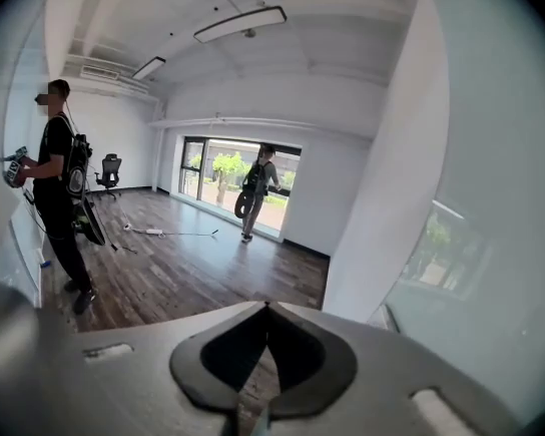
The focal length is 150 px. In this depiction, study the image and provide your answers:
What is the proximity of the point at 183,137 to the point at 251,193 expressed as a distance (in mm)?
3127

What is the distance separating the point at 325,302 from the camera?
137.2 centimetres

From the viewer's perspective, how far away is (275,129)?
8.460ft

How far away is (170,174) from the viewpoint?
3664 millimetres

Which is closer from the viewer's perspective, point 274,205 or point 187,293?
point 187,293

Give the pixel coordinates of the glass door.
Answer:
[491, 269]

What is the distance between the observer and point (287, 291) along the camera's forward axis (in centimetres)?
160.5

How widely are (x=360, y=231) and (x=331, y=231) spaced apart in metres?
1.156

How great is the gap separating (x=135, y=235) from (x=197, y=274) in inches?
48.63

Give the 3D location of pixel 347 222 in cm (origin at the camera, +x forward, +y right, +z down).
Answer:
(219.6, 114.0, 5.6)

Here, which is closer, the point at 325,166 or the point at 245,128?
the point at 325,166

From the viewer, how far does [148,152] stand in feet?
11.336

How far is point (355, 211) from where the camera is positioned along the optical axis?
5.938ft

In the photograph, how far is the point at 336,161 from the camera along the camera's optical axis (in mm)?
2196

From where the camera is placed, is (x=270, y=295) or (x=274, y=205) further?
(x=274, y=205)

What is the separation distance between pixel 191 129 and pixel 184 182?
1487mm

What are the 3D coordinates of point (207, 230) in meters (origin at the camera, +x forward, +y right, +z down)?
(2.518, -1.126, 0.205)

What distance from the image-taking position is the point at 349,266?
110.6 centimetres
